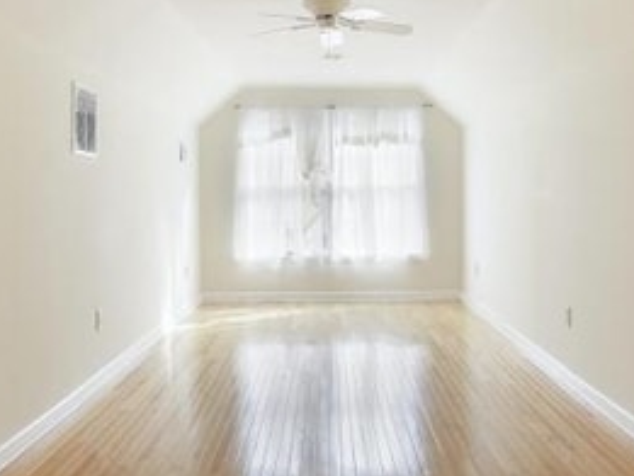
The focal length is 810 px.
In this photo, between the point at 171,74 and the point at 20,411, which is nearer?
the point at 20,411

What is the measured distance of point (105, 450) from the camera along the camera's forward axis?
364 cm

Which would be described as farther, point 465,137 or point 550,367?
point 465,137

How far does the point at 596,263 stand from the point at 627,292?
474 mm

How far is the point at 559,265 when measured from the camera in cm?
491

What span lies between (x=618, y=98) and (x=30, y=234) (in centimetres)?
281

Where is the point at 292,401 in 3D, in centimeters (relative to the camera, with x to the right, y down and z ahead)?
(-13, 89, 447)

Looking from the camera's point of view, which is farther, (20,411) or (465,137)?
(465,137)

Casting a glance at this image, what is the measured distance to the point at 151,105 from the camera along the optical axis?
20.2 ft

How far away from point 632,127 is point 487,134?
350cm

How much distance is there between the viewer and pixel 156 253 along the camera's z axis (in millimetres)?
6479

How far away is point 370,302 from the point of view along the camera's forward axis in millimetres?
8674

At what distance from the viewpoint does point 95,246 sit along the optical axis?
480 centimetres

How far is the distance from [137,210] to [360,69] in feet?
9.48

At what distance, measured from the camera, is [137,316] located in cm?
577

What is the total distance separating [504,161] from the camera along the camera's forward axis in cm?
640

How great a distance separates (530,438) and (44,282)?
239 centimetres

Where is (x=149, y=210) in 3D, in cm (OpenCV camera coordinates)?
(-127, -22, 621)

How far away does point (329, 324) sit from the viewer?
23.8 feet

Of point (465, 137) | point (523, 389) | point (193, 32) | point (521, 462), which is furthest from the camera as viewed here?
point (465, 137)

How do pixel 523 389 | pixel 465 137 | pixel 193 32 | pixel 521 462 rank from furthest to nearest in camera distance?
pixel 465 137, pixel 193 32, pixel 523 389, pixel 521 462

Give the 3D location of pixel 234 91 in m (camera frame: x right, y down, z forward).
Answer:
(-0.87, -1.57, 8.60)

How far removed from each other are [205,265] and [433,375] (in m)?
4.21
